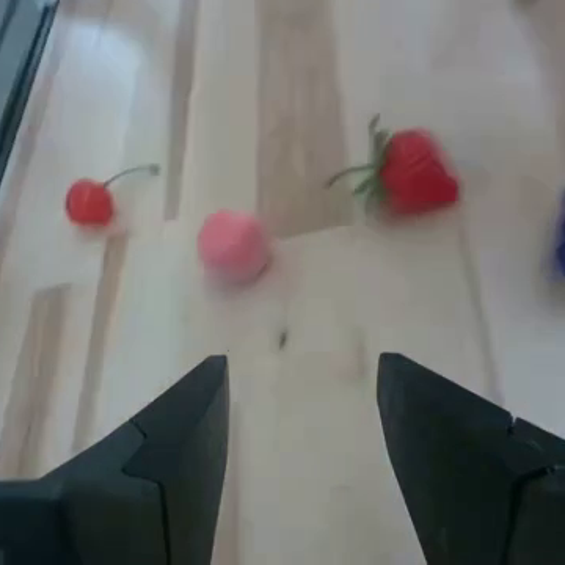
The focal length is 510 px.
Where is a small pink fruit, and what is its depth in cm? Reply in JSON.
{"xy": [234, 251], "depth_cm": 21.2}
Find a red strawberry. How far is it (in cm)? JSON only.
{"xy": [408, 181], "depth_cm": 20.0}
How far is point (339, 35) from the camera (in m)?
0.286
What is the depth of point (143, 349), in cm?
23.6
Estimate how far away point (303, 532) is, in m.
0.175
